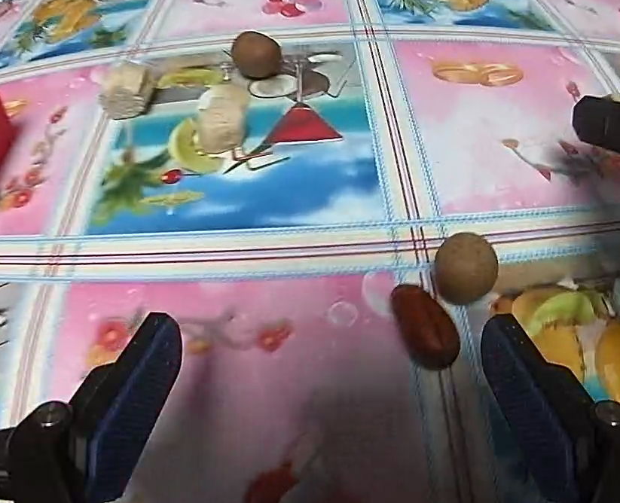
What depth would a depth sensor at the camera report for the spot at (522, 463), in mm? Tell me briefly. The depth is 120 mm.
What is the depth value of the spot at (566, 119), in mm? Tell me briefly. That's 205 mm.
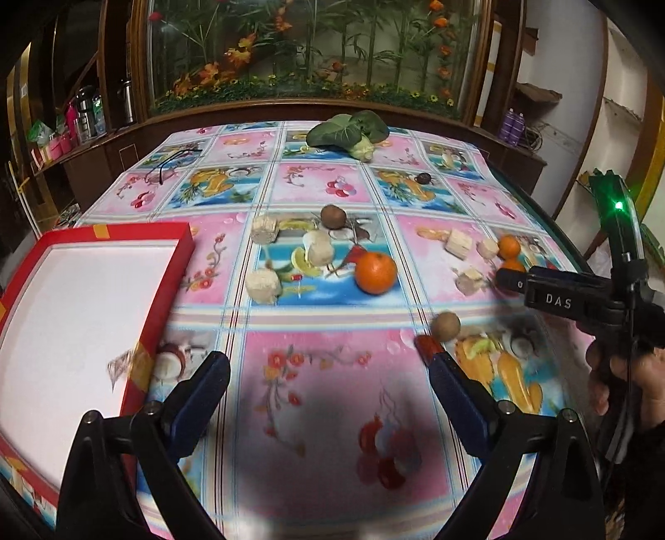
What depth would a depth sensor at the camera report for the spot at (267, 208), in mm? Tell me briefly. The depth is 275 mm.
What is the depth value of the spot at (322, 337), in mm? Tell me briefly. That's 174 mm.
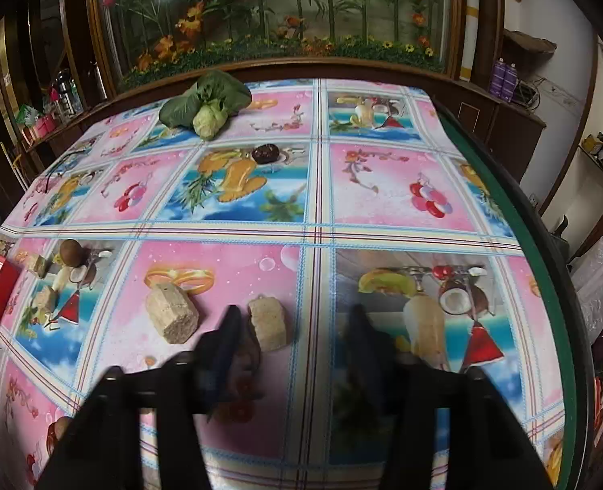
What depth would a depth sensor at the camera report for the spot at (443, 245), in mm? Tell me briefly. The depth is 161 mm.
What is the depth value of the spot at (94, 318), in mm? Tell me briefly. That's 123 mm.
